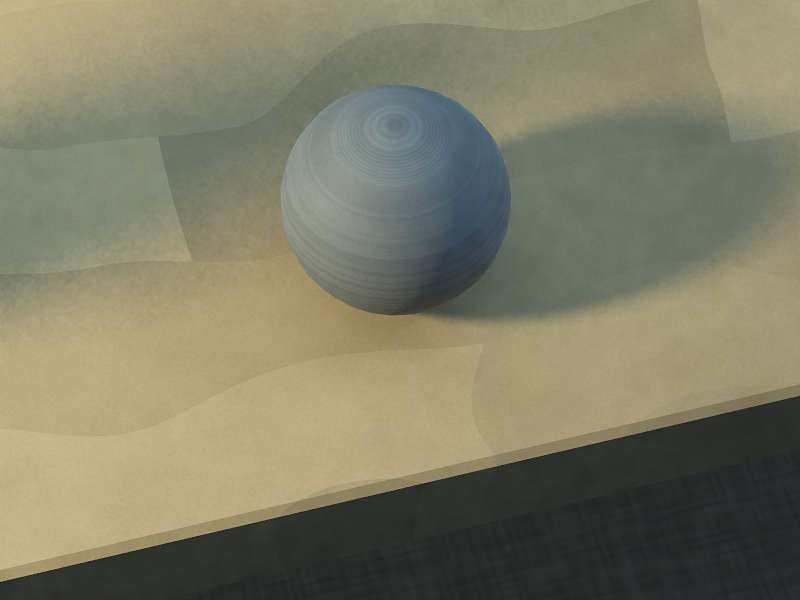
Seen from the camera, the ball @ column 395, row 199 lies at a depth of 54.8 cm.
The segment joining the ball @ column 395, row 199 and pixel column 442, row 199 has a length of 1.1 cm.
In the real scene, pixel column 464, row 235 and pixel column 565, row 13 are separated by 11.9 cm, point to point.
The z-distance from the camera to pixel column 565, row 13 is 65.1 cm.
Pixel column 464, row 235 lies at roughly 55.5 cm from the camera.
Pixel column 562, row 452 sits 56.9 cm from the camera.
From pixel column 258, row 598 to pixel column 562, row 452 it is 81.8 cm.
The photo places pixel column 767, row 324 at a depth of 58.7 cm.
